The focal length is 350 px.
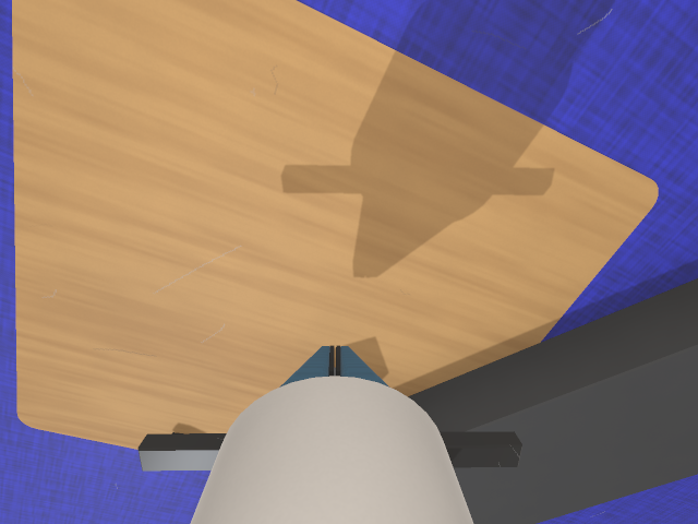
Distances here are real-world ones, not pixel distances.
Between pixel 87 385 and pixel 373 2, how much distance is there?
0.771 ft

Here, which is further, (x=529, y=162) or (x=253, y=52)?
(x=529, y=162)

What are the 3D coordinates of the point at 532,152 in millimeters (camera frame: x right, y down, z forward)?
(77, -46, 146)

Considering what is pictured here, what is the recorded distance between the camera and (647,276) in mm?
177

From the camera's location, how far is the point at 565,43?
0.422 feet

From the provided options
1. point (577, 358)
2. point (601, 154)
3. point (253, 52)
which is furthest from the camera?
point (577, 358)

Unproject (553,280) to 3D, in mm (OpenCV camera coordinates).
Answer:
(103, 9, 175)

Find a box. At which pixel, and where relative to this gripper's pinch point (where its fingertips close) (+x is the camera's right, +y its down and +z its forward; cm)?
[582, 413], offset (12.0, 3.4, 2.2)

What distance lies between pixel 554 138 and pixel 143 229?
0.591ft

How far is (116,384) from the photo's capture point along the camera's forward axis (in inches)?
7.75

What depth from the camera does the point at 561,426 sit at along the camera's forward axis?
0.572ft

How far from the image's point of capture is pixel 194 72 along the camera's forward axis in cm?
12.8

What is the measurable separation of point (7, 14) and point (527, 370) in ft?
0.857

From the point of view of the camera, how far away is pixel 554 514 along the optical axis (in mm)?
212

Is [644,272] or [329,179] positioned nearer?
[329,179]

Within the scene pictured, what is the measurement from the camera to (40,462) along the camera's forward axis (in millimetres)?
226

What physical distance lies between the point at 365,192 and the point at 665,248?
0.492 ft

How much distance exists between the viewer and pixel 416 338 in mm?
190
